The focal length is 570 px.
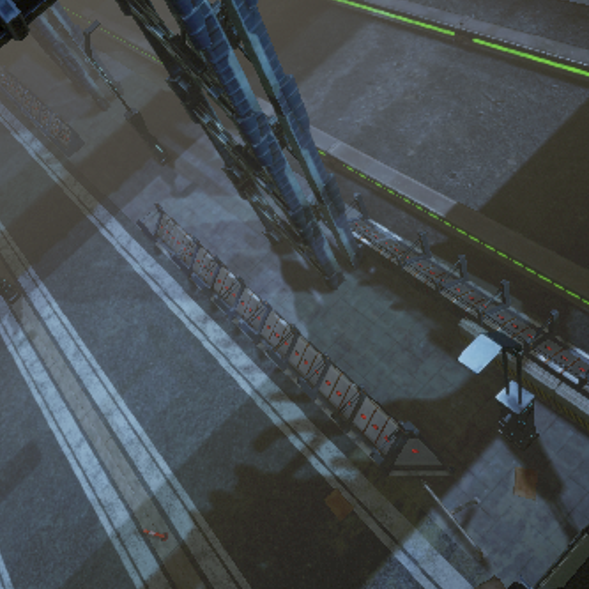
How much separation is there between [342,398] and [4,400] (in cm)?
1136

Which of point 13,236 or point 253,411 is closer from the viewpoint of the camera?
point 253,411

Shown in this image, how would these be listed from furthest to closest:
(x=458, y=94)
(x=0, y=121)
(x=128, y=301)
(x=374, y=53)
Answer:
(x=0, y=121) → (x=374, y=53) → (x=458, y=94) → (x=128, y=301)

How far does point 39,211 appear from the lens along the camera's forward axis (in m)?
22.3

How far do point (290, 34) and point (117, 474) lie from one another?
19.3m

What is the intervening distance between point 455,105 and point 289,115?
10297 millimetres

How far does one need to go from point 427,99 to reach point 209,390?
1252 centimetres

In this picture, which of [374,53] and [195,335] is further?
[374,53]

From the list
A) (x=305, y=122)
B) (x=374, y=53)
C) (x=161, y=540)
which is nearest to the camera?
(x=305, y=122)

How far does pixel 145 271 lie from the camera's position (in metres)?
18.7

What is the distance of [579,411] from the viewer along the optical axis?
12.1 m

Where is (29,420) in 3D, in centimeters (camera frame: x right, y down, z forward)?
(-832, 387, 1727)

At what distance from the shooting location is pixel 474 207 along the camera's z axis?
17.2 m

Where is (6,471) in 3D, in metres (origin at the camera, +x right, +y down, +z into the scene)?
(-8.67, 5.24, 16.61)

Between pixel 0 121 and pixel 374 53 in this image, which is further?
pixel 0 121

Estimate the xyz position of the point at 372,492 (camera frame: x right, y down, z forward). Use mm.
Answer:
(1666, 4395, 13221)

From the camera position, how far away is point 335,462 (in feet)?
45.2

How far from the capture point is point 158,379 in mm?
16494

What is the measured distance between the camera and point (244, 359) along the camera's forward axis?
626 inches

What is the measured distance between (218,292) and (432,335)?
20.6 feet

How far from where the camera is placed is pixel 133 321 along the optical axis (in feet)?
58.6

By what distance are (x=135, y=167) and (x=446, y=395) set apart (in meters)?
14.7

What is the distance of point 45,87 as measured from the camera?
27249 millimetres
